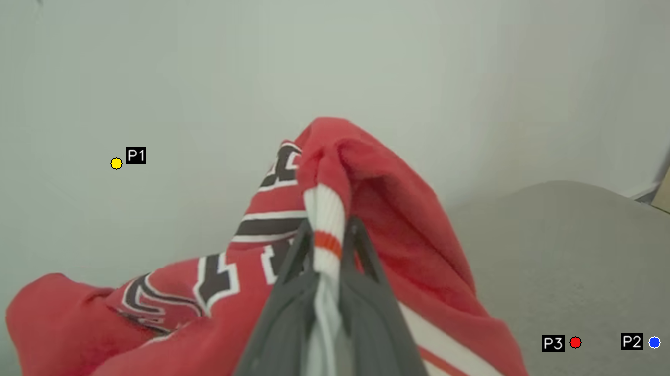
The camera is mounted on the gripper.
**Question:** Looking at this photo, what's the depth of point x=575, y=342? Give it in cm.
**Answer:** 30.1

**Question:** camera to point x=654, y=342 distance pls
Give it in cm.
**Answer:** 30.7

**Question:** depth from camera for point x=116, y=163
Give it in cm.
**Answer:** 37.7

